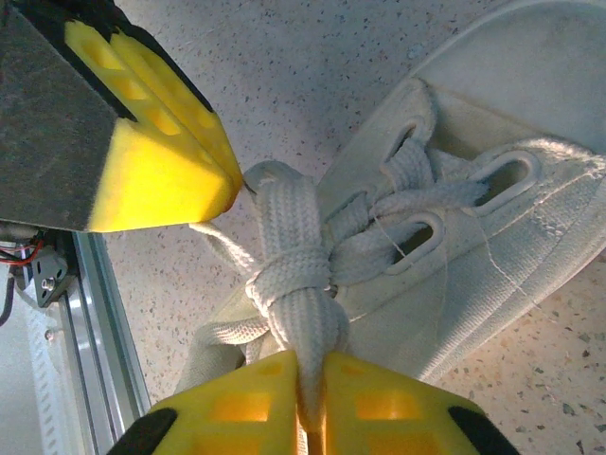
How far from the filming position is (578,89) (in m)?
0.102

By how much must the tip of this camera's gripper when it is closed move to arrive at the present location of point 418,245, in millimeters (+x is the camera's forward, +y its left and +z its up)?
(20, -34, 30)

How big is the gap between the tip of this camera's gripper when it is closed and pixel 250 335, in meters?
0.024

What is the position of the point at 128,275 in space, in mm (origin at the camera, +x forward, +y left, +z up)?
(308, 147, -37)

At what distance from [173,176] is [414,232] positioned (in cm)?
7.2

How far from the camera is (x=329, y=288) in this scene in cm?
11.2

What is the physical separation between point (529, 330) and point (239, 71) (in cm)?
23.7

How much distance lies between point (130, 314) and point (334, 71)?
0.240m

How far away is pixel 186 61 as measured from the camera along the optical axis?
0.305 meters

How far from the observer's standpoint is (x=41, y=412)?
0.359 m

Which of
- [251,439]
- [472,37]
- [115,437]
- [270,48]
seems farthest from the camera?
[115,437]

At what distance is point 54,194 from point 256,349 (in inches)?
2.78

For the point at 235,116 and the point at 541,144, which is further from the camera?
the point at 235,116

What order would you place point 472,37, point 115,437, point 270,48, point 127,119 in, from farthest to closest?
point 115,437, point 270,48, point 472,37, point 127,119

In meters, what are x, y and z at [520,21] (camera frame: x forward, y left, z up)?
(0.114, -0.067, 0.065)

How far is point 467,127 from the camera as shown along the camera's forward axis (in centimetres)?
12.0

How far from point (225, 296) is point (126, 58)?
0.157 metres

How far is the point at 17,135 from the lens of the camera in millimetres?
92

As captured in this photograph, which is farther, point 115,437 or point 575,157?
point 115,437

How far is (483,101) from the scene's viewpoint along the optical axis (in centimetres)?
11.7

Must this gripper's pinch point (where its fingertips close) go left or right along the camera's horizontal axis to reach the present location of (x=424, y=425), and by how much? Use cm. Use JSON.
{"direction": "right", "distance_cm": 1.8}

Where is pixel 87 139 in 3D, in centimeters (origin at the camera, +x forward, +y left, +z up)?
(9.2, 5.4, 2.3)

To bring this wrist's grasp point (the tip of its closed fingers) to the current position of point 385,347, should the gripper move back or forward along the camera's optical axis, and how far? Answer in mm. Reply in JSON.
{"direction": "forward", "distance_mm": 20}

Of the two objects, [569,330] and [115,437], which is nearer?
[569,330]

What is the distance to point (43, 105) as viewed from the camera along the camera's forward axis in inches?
3.51

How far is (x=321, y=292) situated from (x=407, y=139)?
6.1 centimetres

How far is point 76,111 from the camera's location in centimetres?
8.9
